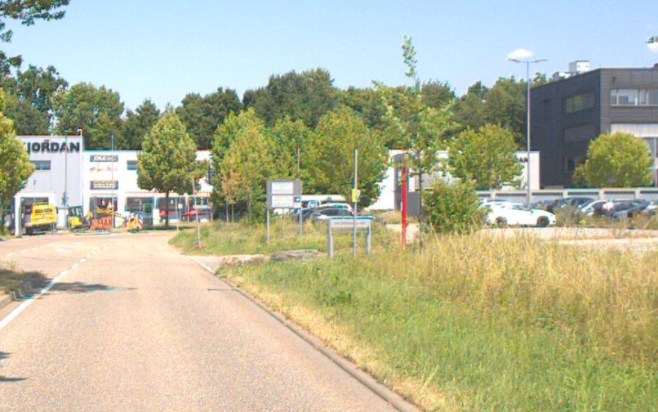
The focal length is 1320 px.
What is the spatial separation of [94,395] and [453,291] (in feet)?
30.4

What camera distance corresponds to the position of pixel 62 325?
662 inches

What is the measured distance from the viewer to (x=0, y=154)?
256 feet

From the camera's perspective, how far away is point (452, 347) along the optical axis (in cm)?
1224

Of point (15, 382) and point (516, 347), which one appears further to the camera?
point (516, 347)

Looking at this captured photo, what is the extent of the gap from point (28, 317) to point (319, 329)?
4642 mm

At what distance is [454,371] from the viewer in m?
11.0

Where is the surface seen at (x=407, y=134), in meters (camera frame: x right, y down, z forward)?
(1.64, -1.43, 28.15)

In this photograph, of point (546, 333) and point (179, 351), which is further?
point (179, 351)

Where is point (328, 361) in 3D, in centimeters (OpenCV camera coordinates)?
(-1, 148, 1328)

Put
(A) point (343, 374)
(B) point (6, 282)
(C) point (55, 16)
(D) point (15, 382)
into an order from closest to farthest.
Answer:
1. (D) point (15, 382)
2. (A) point (343, 374)
3. (C) point (55, 16)
4. (B) point (6, 282)

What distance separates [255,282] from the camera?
26.2 meters

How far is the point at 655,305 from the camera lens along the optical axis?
43.4ft

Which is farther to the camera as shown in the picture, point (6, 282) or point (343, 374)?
point (6, 282)

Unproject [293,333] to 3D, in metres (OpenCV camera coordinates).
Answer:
(-0.44, 1.49, 16.28)

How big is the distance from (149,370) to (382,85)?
16.5 meters

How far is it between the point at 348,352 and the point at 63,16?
33.7 ft

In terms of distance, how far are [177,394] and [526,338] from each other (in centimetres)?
397

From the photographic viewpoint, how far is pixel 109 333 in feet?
51.6

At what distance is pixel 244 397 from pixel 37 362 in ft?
9.89

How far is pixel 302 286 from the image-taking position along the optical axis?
79.1 feet

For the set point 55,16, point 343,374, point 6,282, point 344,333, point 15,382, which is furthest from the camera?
point 6,282

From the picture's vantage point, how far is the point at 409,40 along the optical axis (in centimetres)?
2828
